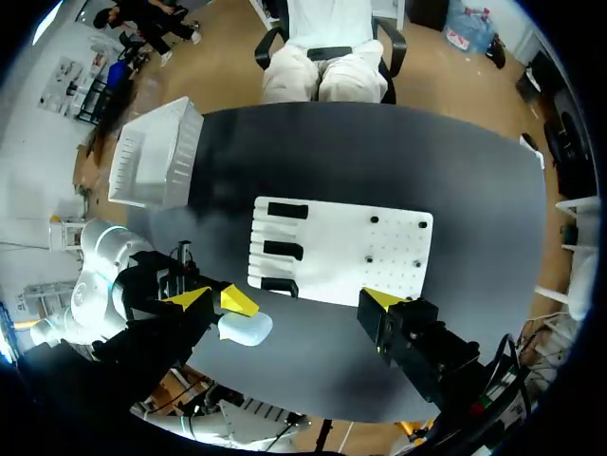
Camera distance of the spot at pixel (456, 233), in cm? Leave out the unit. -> 24.9
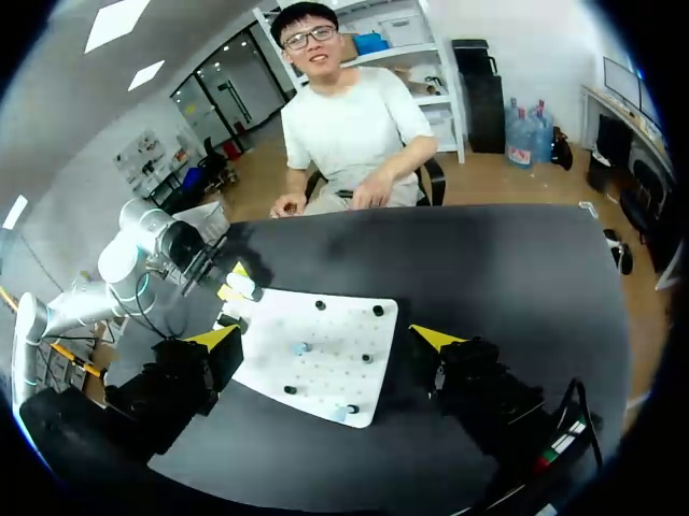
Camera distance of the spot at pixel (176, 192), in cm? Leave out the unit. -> 307.9
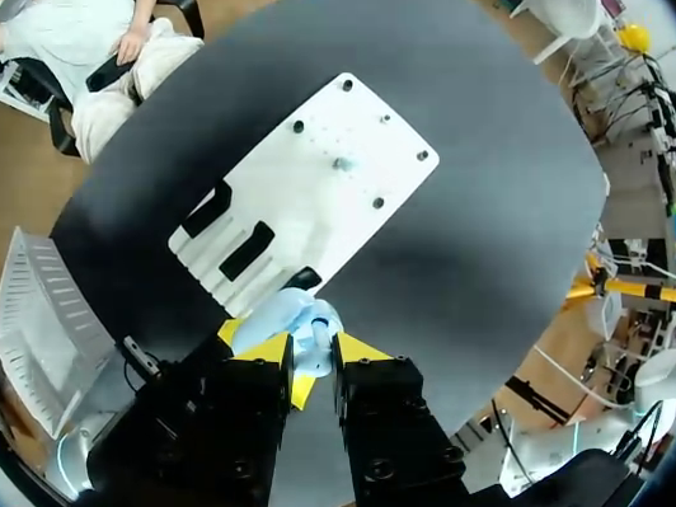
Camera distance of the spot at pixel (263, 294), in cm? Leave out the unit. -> 27.8
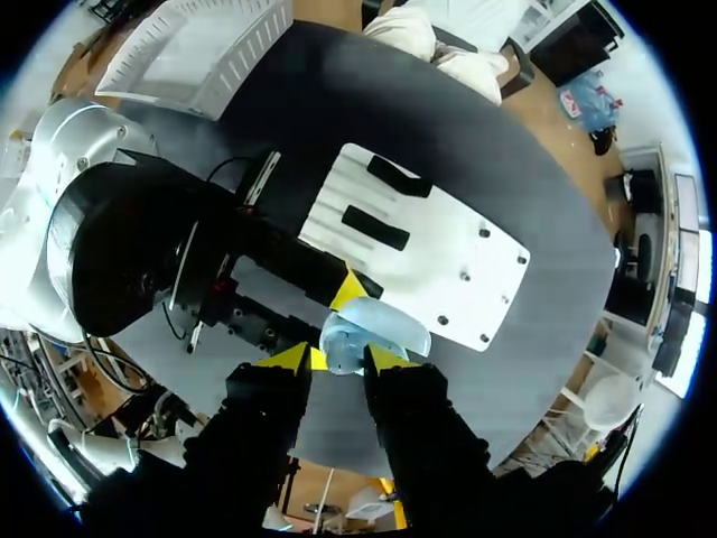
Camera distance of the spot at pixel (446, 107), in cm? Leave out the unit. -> 24.7
